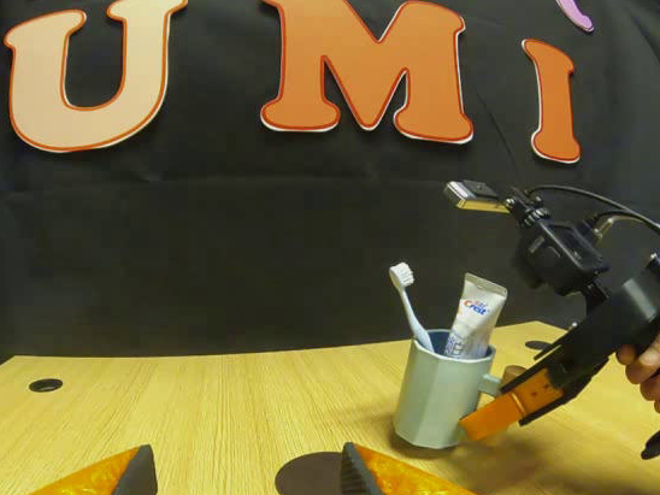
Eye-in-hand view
(1) Need depth of point <260, 213> from the camera. Tell me briefly.
Solution: Close to 57.0 cm.
(2) Need depth of point <405, 142> from the camera. Tell me briefly.
Solution: Close to 62.2 cm.
(3) Need depth of point <319, 485> from the camera. Tell me briefly.
Solution: Close to 28.6 cm.
(4) Need depth of point <405, 122> from the camera. Tell me briefly.
Solution: Close to 61.1 cm.
(5) Need depth of point <322, 181> from the camera. Tell me briefly.
Solution: Close to 59.0 cm.
(6) Need depth of point <219, 4> from the camera. Tell me briefly.
Solution: Close to 48.8 cm.
(7) What's the depth to point <63, 387>? Tell me briefly.
Solution: Depth: 42.1 cm.
